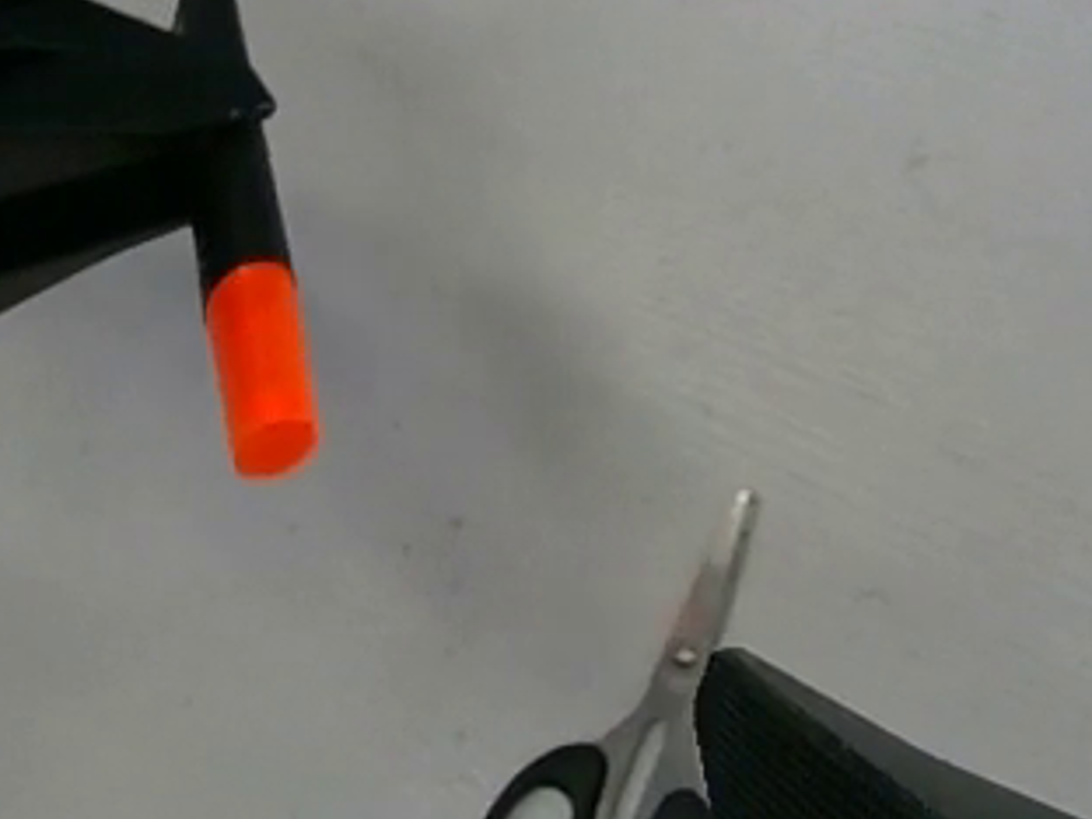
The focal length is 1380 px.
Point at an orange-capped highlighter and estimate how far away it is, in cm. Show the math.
Position in the image: (253, 309)
Edges: (244, 262), (279, 473)
Size in pixels = √((279 − 244)² + (473 − 262)²) = 214 px
Actual size ≈ 3.9 cm
Distance = focal length × actual size / size in pixels = 1380 × 3.9 / 214 = 25.1 cm
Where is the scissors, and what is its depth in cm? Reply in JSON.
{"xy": [673, 817], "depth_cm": 29.3}
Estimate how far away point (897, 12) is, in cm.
31.2
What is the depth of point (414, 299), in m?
0.367
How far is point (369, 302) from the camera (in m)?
0.375
